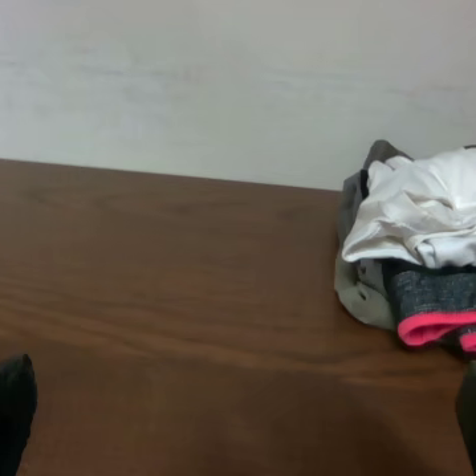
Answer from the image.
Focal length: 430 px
(1) In the direction the gripper is pointing, how far off is the wood grain located at (x=149, y=277)?
[A] 19 cm
[B] 13 cm
[C] 29 cm
Solution: C
(2) Left or right: where is the wood grain located at (x=149, y=277) relative to the jaws?
[A] right
[B] left
Solution: B
